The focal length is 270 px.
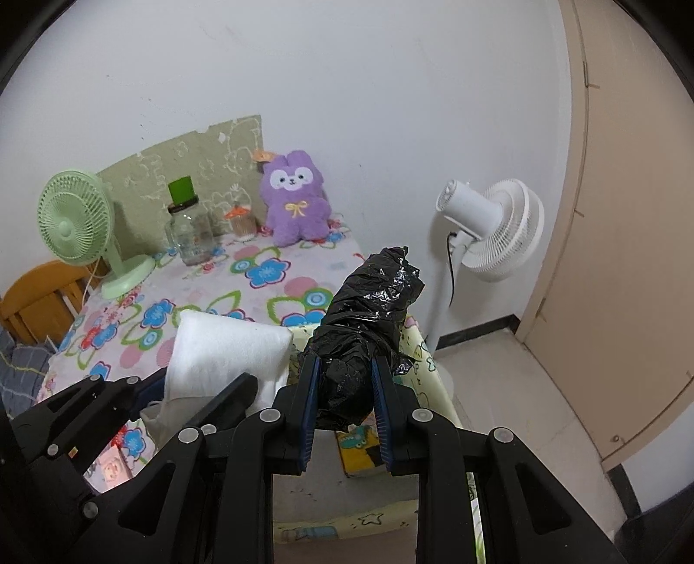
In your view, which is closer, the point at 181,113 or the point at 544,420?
the point at 181,113

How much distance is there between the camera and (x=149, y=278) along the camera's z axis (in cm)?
50.4

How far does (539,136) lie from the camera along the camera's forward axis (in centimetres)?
61.5

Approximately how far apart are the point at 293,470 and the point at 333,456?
0.549 feet

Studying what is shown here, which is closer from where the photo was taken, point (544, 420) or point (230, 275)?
point (230, 275)

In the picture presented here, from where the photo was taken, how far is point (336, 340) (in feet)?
0.427

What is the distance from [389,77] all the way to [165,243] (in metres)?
0.724

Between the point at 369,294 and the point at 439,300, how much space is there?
901mm

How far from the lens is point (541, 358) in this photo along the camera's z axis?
1.045 m

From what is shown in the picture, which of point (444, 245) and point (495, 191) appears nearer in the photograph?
point (495, 191)

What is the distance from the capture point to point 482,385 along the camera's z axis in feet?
3.409

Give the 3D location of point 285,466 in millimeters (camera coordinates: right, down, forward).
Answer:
(-17, 49, 65)

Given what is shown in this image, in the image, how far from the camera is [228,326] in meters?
0.132

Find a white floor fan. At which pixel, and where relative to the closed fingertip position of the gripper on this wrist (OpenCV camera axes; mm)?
(495, 229), offset (370, -204, 441)

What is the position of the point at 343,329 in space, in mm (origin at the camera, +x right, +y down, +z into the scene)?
(-1, 16, 133)

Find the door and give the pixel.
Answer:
[628, 216]

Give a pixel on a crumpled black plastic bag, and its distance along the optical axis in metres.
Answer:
(369, 303), 0.139 metres

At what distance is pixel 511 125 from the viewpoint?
59.2cm

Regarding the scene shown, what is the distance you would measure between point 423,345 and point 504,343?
4.237 ft

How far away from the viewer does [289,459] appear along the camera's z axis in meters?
0.065

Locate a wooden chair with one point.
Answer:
[39, 299]
